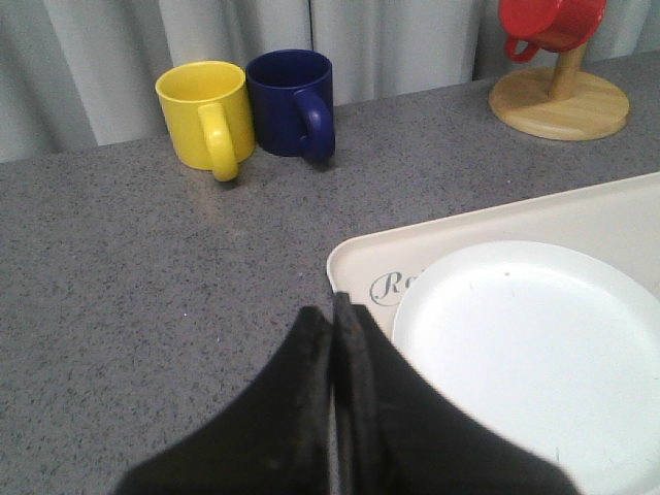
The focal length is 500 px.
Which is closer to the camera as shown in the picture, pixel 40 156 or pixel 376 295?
pixel 376 295

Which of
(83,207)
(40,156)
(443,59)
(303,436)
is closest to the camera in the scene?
(303,436)

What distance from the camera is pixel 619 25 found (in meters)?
0.642

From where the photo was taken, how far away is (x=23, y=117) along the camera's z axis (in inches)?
21.82

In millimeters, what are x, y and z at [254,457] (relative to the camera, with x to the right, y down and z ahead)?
(-9, 28, 61)

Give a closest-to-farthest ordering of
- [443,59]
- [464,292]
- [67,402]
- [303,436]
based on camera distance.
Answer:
[303,436]
[67,402]
[464,292]
[443,59]

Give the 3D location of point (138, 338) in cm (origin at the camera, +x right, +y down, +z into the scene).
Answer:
(-14.1, 8.4, 37.4)

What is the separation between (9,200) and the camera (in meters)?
0.505

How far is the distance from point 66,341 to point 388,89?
45.6cm

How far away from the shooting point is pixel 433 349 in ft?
1.160

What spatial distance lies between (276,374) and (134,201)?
0.449 meters

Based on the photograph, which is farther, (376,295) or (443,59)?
(443,59)

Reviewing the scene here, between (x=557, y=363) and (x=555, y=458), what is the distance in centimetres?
6.5

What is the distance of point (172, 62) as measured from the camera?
550 mm

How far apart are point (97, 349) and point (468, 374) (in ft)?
0.863

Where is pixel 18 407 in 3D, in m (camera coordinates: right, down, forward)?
(-0.208, 0.122, 0.338)

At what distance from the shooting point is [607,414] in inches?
12.35

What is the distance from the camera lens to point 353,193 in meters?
0.488

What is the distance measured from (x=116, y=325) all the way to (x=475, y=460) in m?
0.374

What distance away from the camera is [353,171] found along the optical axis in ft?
1.688

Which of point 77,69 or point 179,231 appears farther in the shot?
point 77,69

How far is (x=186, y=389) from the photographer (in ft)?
1.124

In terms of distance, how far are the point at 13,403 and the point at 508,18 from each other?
50.6 centimetres
